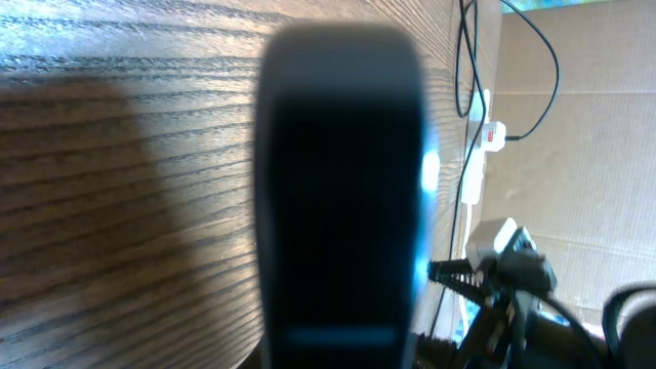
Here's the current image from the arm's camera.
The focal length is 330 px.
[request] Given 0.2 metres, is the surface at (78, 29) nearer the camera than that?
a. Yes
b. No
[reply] a
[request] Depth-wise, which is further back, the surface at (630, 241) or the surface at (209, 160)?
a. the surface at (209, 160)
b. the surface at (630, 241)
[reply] b
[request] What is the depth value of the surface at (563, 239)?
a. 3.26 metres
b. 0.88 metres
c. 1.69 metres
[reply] b
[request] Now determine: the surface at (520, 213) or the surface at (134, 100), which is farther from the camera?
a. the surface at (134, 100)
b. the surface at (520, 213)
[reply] b
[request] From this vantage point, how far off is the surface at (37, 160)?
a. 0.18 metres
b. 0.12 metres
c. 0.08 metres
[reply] c
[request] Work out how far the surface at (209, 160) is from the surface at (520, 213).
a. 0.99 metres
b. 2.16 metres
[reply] a
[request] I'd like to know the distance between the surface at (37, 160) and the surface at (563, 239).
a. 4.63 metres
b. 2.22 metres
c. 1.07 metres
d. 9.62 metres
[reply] c
